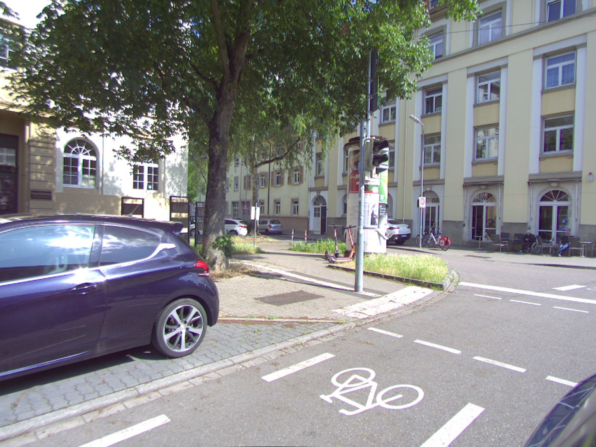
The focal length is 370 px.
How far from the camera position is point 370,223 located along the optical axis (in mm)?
12811

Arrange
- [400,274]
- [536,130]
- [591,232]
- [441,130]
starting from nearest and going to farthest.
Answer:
1. [400,274]
2. [591,232]
3. [536,130]
4. [441,130]

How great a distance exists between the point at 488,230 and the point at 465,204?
6.75 feet

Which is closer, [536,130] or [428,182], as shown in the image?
[536,130]

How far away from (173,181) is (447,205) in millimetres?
17622

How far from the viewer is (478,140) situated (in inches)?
955

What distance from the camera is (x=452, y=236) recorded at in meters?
25.0

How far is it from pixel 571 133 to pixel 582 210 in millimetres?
6511

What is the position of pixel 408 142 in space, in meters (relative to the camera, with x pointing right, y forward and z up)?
(7.95, 27.31, 5.62)

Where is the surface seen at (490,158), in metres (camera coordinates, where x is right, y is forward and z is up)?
(11.70, 23.45, 3.86)

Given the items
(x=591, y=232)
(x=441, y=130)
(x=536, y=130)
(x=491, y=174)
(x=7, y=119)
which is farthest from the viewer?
(x=441, y=130)

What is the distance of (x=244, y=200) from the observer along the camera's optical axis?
1836 inches

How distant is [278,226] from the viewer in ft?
117

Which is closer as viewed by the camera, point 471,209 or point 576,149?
point 576,149

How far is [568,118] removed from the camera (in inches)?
913

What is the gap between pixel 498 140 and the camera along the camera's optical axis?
26707 mm

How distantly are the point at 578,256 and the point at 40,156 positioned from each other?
82.5 feet

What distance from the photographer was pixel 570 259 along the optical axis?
1767cm

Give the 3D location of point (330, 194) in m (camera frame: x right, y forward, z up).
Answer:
(2.86, 33.02, 2.47)

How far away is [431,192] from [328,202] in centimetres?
955

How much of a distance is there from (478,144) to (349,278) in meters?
19.2

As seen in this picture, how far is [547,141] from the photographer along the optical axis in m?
21.6

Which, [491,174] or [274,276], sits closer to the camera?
[274,276]
